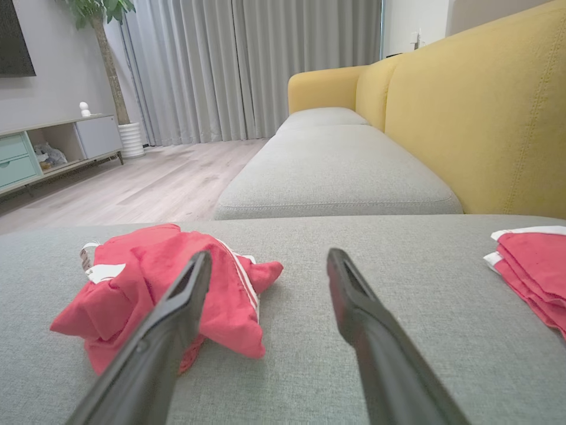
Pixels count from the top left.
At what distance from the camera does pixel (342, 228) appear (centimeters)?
41 cm
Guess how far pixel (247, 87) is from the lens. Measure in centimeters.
348 cm
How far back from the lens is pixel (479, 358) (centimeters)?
20 cm
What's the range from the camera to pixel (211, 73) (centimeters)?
347 cm
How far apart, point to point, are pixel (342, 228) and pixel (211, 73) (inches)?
141 in
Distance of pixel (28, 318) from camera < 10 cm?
No
